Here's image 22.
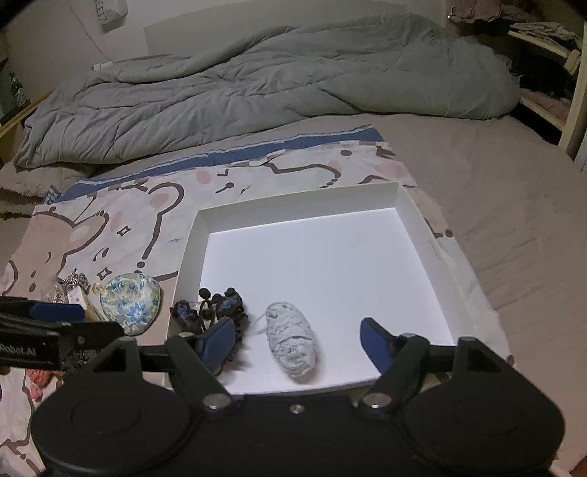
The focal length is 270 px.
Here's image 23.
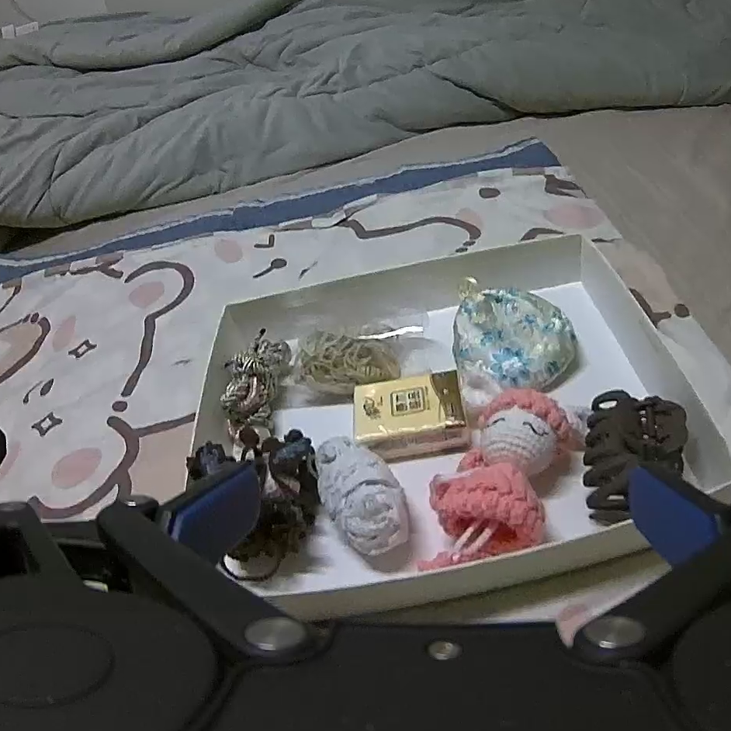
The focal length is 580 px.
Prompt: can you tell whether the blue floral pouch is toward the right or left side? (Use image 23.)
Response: Right

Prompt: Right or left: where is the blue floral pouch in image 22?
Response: Left

